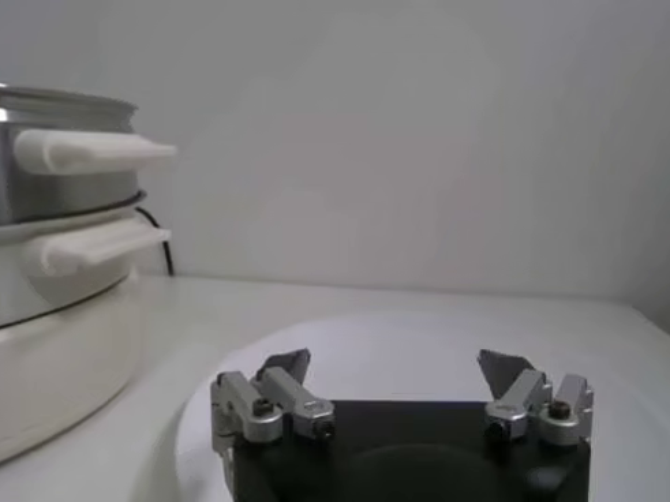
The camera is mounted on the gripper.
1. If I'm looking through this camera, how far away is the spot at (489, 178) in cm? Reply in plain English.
The camera sees the spot at (489, 178) at a depth of 56.7cm.
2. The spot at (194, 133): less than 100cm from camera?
yep
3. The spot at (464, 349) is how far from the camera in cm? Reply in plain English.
In camera coordinates, the spot at (464, 349) has a depth of 40.6cm.
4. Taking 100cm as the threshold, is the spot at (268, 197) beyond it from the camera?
nope
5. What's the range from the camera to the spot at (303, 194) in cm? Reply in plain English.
From where the picture was taken, the spot at (303, 194) is about 60.9cm away.
